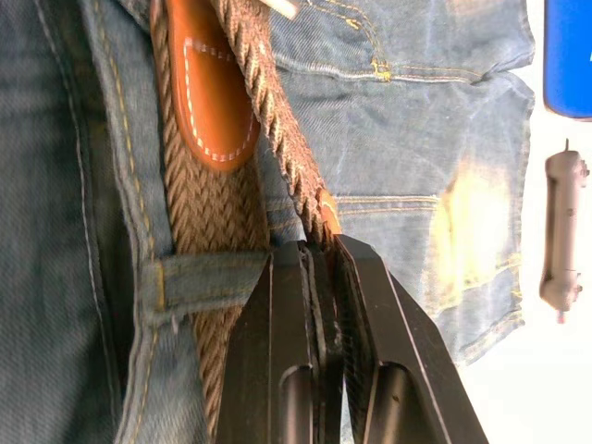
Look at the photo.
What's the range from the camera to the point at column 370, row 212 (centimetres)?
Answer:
22.4 centimetres
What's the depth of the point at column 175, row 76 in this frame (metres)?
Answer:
0.104 metres
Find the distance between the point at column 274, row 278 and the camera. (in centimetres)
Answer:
7.3 centimetres
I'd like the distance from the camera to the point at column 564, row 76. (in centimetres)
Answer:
44.3 centimetres
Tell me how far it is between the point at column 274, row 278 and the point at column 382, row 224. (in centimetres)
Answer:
17.0 centimetres
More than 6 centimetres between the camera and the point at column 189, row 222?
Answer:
yes
